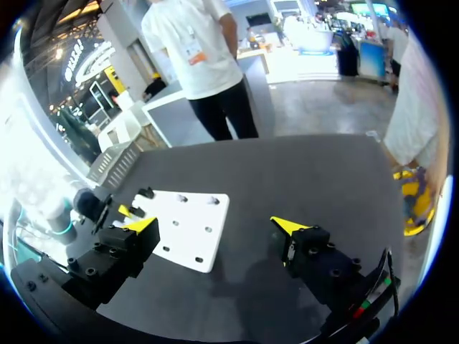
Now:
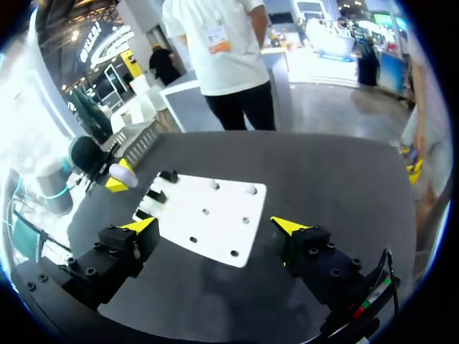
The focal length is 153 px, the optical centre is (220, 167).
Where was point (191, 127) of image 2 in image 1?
[176, 140]
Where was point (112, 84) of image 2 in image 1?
[99, 102]
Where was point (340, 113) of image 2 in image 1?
[323, 108]
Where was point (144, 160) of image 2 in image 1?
[126, 179]
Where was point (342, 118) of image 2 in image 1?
[325, 113]
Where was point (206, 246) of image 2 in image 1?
[178, 254]
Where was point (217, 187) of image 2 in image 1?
[185, 200]
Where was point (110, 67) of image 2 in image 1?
[95, 84]
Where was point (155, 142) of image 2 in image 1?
[136, 161]
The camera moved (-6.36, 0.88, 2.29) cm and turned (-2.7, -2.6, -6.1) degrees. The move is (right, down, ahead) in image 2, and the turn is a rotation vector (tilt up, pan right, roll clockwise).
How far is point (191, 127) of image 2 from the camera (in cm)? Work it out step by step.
In image 1: (176, 140)
Lens distortion: small
With the camera's turn undone = (176, 140) rotated by (2.7, 2.6, 6.1) degrees = (186, 129)
Shift in x = 186 - 191 = -5 px, too small to triangulate
Estimated depth ≈ 184.4 cm
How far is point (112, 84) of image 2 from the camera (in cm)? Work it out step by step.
In image 1: (99, 102)
Lens distortion: too large to triangulate
Estimated depth ≈ 350.4 cm
